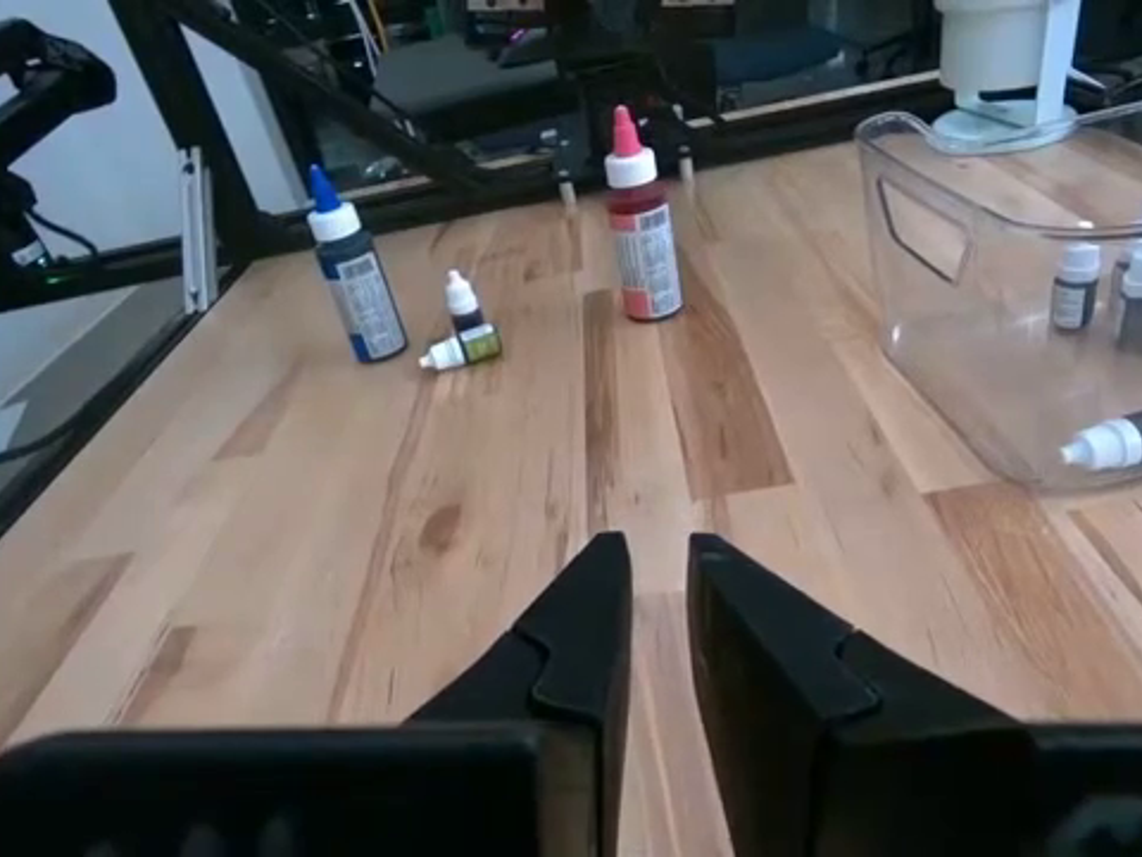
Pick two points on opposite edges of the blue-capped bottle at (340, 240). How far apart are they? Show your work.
True span ≈ 11.9 cm
Edge pixels: (313, 168), (386, 357)
Span in the image = sqrt((386 - 313)^2 + (357 - 168)^2) = 203 px
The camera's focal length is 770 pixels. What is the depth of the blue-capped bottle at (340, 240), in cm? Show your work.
Distance from the camera = focal length * true span / span in the image = 770 * 11.9 / 203 = 45.1 cm
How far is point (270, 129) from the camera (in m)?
0.827
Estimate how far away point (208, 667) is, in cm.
29.7
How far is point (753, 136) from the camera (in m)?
0.699
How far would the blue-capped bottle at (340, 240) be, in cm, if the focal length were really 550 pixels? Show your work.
Distance from the camera = focal length * true span / span in the image = 550 * 11.9 / 203 = 32.2 cm
